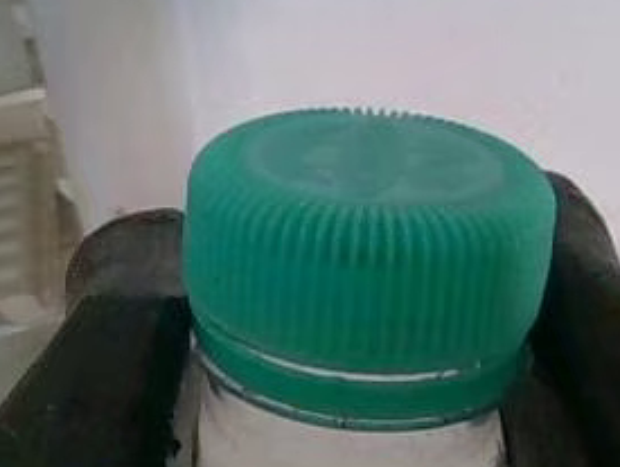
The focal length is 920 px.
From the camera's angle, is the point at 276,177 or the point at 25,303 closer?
the point at 276,177

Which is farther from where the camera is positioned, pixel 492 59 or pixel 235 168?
pixel 492 59

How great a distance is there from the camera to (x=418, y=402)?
0.066 metres

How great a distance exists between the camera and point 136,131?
345 millimetres

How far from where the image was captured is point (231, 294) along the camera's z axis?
0.218 feet

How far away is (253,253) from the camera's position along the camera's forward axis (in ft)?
0.212

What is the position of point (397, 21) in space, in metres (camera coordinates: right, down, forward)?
(0.032, -0.079, 0.336)

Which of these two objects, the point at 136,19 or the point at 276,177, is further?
the point at 136,19

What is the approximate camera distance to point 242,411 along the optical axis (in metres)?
0.070

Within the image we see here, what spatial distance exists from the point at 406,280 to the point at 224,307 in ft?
0.046

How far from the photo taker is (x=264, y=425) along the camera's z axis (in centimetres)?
7.0

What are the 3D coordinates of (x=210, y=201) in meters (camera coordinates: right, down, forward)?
(-0.008, -0.002, 0.069)

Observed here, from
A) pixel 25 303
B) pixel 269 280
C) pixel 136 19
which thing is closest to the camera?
pixel 269 280

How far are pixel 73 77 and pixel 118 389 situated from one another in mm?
260

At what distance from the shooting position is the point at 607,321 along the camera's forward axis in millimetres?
69

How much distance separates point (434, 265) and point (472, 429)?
0.015 meters

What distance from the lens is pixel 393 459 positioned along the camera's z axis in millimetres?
70

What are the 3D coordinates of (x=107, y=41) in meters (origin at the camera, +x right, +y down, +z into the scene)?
(-0.072, -0.068, 0.315)

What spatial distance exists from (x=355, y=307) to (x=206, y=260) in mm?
13

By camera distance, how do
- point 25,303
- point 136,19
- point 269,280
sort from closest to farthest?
1. point 269,280
2. point 136,19
3. point 25,303

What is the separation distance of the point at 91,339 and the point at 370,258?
0.023 meters

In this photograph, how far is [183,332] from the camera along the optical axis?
0.070 metres

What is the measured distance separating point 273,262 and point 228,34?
0.990ft
